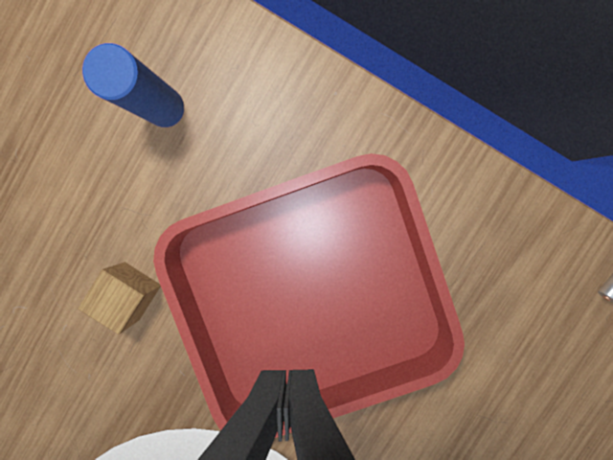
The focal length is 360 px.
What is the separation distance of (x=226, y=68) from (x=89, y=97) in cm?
10.6

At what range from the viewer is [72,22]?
27.0cm

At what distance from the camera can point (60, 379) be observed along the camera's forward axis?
0.292 m

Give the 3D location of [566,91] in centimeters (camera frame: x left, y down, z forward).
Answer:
(-51.9, -27.6, 72.8)

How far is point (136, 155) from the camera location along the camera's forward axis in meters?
0.278

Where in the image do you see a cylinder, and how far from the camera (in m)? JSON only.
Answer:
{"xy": [131, 85], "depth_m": 0.198}

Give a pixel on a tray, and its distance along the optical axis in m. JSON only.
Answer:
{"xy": [313, 288], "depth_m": 0.281}

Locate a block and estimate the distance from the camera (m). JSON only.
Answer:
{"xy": [119, 297], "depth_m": 0.252}

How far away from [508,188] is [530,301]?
0.090 m

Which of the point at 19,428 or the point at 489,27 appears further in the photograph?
the point at 489,27

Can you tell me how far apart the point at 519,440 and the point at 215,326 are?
26.0cm

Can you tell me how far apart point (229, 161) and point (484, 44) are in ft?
2.285

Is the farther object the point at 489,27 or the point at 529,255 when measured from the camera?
the point at 489,27

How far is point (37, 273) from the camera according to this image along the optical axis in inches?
11.23

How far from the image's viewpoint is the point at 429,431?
0.960 feet

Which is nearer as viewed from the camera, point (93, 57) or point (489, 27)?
point (93, 57)

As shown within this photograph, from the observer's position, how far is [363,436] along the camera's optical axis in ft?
0.963

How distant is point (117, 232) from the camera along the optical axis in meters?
0.282

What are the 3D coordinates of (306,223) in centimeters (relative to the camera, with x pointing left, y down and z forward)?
(0.0, -0.5, 27.8)

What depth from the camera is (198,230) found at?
27.9 cm
